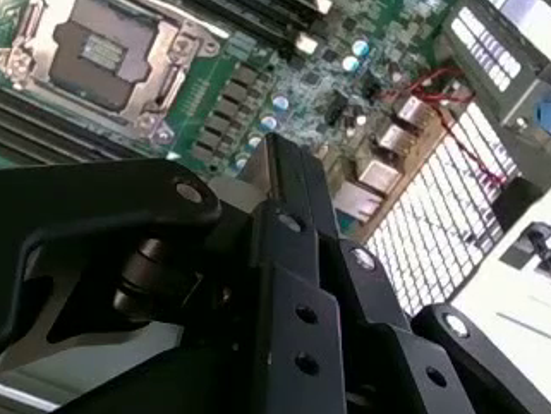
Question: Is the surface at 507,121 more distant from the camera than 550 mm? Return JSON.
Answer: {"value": false}

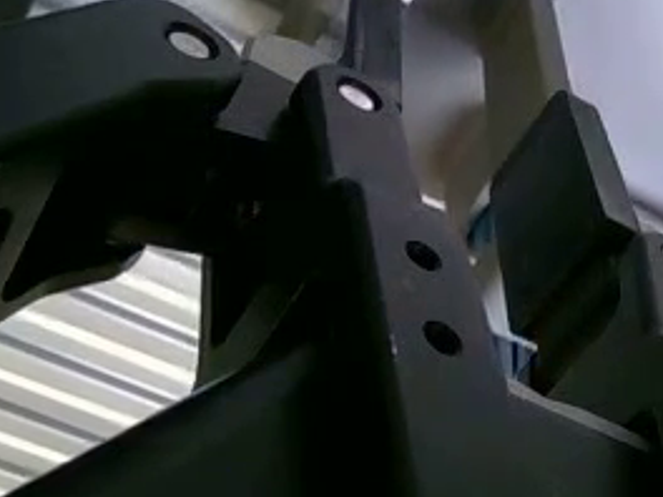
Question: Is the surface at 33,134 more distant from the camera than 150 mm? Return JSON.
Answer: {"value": false}

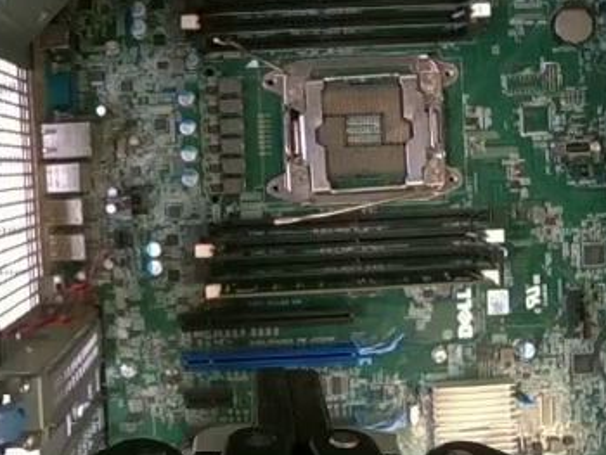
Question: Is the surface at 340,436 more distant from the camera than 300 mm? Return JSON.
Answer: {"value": false}

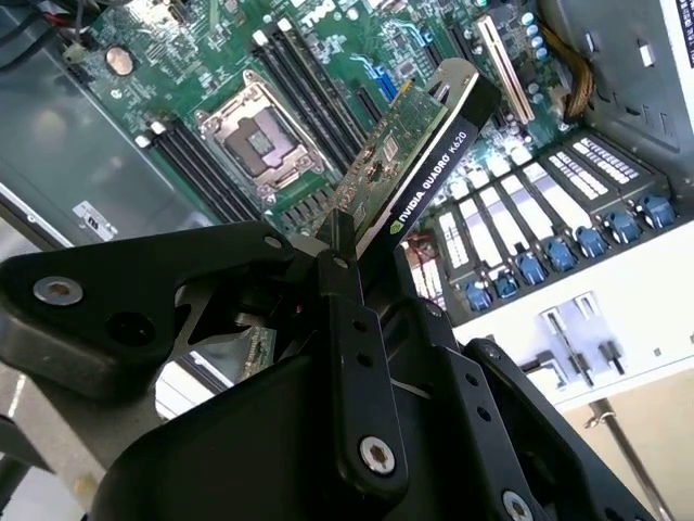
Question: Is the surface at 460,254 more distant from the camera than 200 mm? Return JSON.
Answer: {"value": true}

